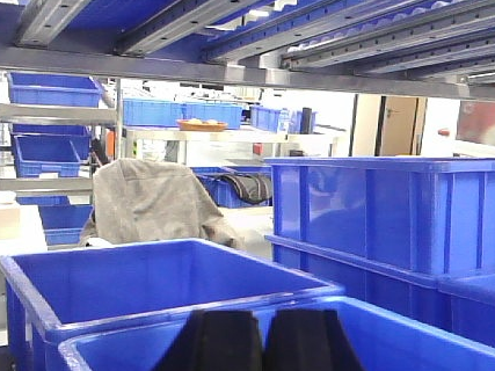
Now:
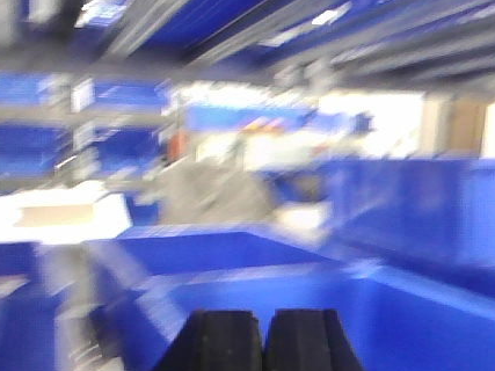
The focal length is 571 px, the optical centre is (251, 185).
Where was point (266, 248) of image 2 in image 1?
[214, 260]
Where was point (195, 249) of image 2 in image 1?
[134, 263]
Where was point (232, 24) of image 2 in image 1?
[175, 5]
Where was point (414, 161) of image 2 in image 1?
[378, 163]
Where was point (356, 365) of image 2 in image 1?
on the gripper
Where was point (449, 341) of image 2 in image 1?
out of view
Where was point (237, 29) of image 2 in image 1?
[181, 10]
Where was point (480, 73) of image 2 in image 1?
[439, 68]
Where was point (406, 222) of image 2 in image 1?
[369, 229]
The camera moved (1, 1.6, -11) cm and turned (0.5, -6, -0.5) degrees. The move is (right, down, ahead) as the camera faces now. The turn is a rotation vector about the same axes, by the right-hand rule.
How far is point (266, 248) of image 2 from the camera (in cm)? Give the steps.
Match in image 1: (214, 260)
Lens distortion: small
Without the rotation = (214, 260) rotated by (-0.5, 6, 0.5) degrees = (273, 265)
Disparity in y = 265 - 248 = 17 px
Pixels from centre = 265 - 185 = 80 px
Depth = (focal length * move down - pixels from centre * move ahead) / disparity = (571 * 1.6 - 80 * (-11)) / 17 = (913.6 - (-880)) / 17 = 1793.6 / 17 = 105.5 cm
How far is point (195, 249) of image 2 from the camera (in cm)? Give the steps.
Match in image 1: (134, 263)
Lens distortion: small
Without the rotation = (134, 263) rotated by (-0.5, 6, 0.5) degrees = (194, 266)
Disparity in y = 266 - 249 = 17 px
Pixels from centre = 266 - 185 = 81 px
Depth = (focal length * move down - pixels from centre * move ahead) / disparity = (571 * 1.6 - 81 * (-11)) / 17 = (913.6 - (-891)) / 17 = 1804.6 / 17 = 106.2 cm
